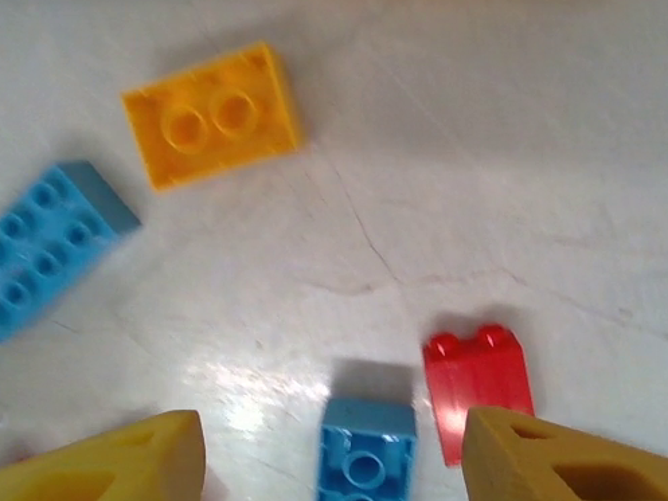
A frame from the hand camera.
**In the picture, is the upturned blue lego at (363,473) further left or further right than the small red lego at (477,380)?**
left

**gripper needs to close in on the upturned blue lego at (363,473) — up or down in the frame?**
down

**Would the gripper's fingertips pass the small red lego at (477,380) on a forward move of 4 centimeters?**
no

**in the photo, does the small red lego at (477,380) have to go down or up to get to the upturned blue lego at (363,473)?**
down

